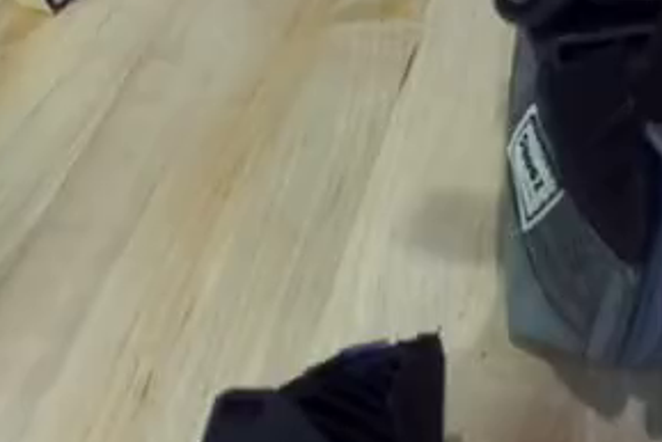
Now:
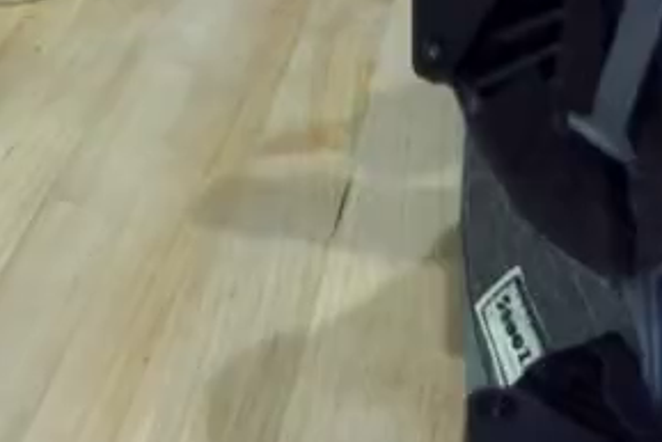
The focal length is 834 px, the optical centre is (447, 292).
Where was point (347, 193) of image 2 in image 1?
[413, 57]
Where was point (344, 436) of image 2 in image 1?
[398, 262]
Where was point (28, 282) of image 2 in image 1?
[125, 127]
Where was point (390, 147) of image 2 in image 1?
[456, 15]
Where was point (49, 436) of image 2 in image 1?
[142, 253]
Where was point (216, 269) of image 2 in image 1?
[291, 119]
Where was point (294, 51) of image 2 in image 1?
out of view
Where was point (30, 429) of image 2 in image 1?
[126, 247]
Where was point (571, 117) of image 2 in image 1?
moved
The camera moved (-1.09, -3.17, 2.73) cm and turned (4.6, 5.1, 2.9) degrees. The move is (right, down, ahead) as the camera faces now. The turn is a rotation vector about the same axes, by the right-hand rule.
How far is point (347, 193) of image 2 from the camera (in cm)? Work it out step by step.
Match in image 1: (413, 57)
Lens distortion: small
Without the rotation = (413, 57) rotated by (-4.6, -5.1, -2.9) degrees = (329, 130)
Parallax in y = 130 - 193 = -63 px
Pixels from centre = 130 - 292 = -162 px
Depth = (focal length * move down - pixels from centre * move ahead) / parallax = (834 * (-3.17) - (-162) * 2.73) / (-63) = (-2643.78 - (-442.26)) / (-63) = -2201.52 / (-63) = 34.9 cm
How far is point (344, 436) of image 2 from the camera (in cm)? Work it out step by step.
Match in image 1: (398, 262)
Lens distortion: small
Without the rotation = (398, 262) rotated by (-4.6, -5.1, -2.9) degrees = (323, 333)
Parallax in y = 333 - 436 = -103 px
Pixels from centre = 333 - 292 = 41 px
Depth = (focal length * move down - pixels from centre * move ahead) / parallax = (834 * (-3.17) - 41 * 2.73) / (-103) = (-2643.78 - 111.93) / (-103) = -2755.71 / (-103) = 26.8 cm
